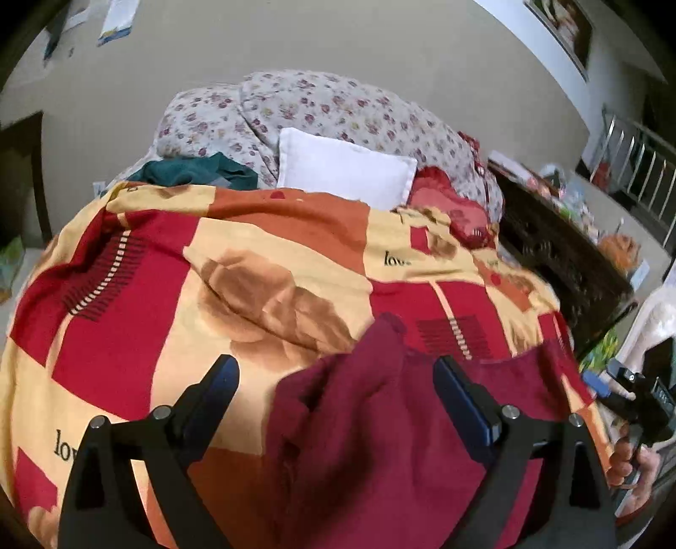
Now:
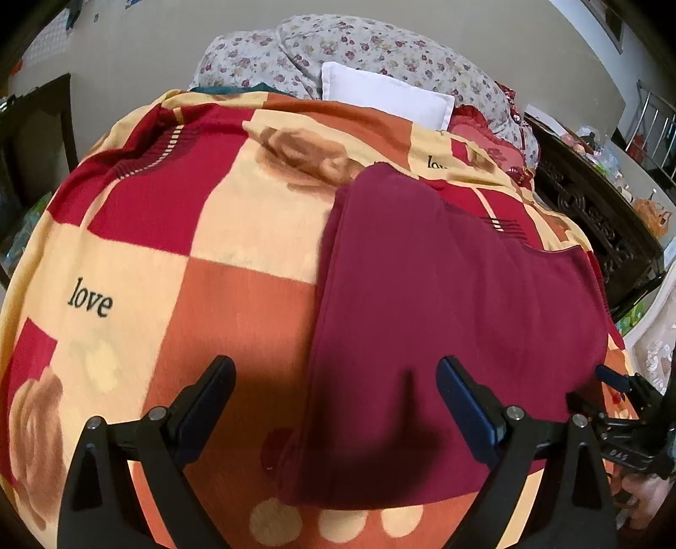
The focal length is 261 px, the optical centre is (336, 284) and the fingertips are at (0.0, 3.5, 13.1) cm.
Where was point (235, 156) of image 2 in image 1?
[179, 295]
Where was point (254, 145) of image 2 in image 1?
[196, 282]
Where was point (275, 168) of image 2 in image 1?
[218, 317]
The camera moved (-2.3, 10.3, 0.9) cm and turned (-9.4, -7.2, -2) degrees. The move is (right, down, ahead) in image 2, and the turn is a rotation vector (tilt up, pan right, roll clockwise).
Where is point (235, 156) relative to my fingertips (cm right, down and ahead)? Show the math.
Match in image 1: (179, 295)
Lens distortion: too large to triangulate
Depth ≈ 23.1 cm
Right of the camera ≈ -10.4 cm
Down from the camera ≈ -13.3 cm
Offset = (right, down, depth) − fingertips = (-10.4, -13.3, 23.1) − (0.0, 3.5, 13.1) = (-10.4, -16.8, 10.0) cm
Would closing now pinch that exact spot? no
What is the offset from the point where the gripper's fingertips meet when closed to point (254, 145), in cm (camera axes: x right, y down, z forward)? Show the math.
Match in image 1: (196, 282)
Lens distortion: too large to triangulate
Depth ≈ 24.3 cm
Right of the camera ≈ -8.9 cm
Down from the camera ≈ -15.1 cm
Offset = (right, down, depth) − fingertips = (-8.9, -15.1, 24.3) − (0.0, 3.5, 13.1) = (-8.9, -18.6, 11.2) cm
Would closing now pinch that exact spot? no
